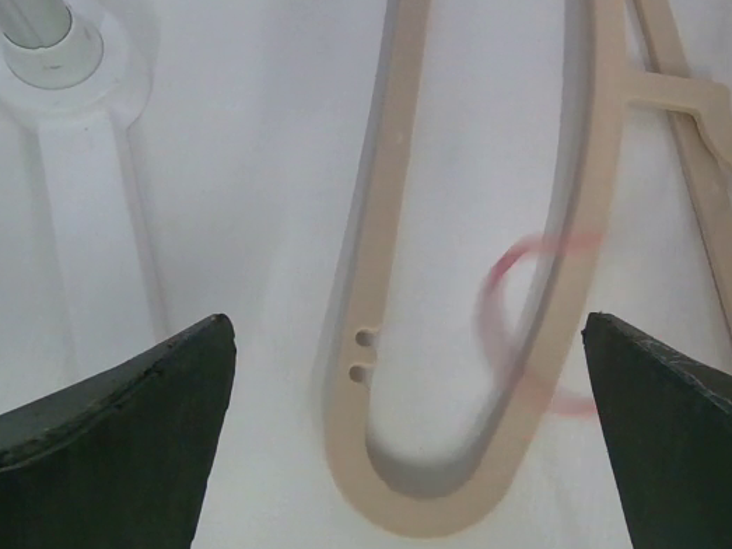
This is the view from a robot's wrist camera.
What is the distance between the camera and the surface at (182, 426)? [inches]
Approximately 4.7 inches.
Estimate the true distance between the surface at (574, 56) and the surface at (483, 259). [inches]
Looks like 4.8 inches.
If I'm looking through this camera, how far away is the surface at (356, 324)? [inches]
Maybe 10.1 inches.
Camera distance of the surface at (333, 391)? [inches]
Approximately 9.8 inches.
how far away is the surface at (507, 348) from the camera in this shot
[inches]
It's 10.3 inches away.
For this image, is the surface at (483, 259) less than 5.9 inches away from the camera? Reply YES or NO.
NO
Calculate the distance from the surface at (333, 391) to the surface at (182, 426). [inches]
They're about 5.2 inches apart.
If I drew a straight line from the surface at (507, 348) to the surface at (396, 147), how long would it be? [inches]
approx 4.1 inches
